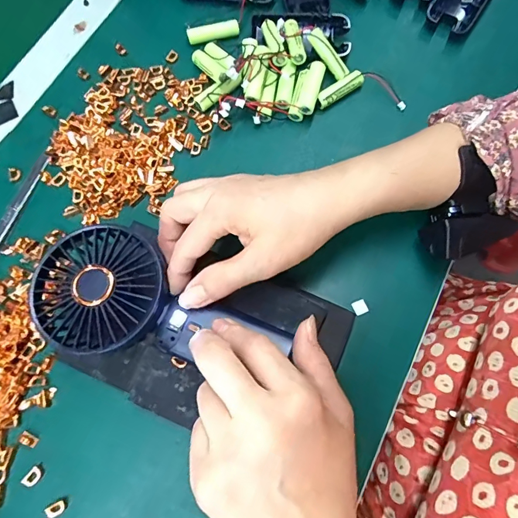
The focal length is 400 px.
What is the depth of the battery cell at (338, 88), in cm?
36.9
